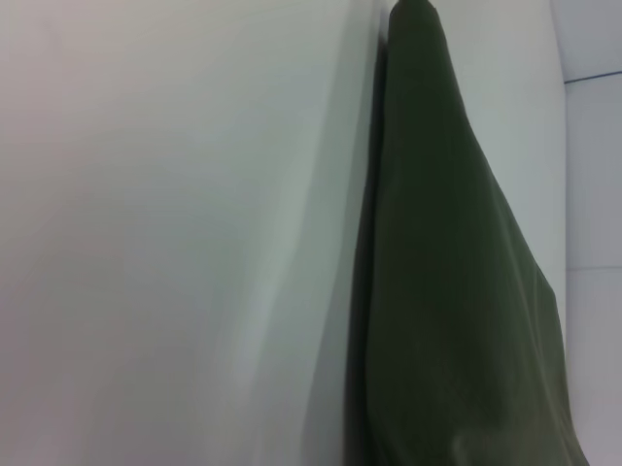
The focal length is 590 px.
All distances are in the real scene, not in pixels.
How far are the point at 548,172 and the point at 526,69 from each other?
0.17m

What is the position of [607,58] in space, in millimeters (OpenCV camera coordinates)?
(511, -301, 1007)

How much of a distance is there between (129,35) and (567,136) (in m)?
1.01

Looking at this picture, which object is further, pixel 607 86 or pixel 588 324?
pixel 607 86

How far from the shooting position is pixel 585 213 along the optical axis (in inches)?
36.37

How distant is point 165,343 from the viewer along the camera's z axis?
134 mm

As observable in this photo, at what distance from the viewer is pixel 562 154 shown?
3.088 feet

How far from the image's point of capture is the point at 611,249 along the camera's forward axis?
873 mm

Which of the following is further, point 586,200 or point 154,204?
point 586,200

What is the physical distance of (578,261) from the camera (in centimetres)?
88.9

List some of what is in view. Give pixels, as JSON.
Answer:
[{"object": "white counter", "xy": [176, 244]}, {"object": "shirt", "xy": [457, 292]}]

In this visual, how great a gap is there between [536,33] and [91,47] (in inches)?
30.10

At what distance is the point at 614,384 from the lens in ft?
2.55

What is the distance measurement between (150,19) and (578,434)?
31.51 inches

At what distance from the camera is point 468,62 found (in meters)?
0.42

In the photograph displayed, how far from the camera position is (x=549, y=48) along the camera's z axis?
88.3 centimetres

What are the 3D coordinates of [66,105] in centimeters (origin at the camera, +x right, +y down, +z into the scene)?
(-4.6, -2.5, 11.5)

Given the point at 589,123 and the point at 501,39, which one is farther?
the point at 589,123
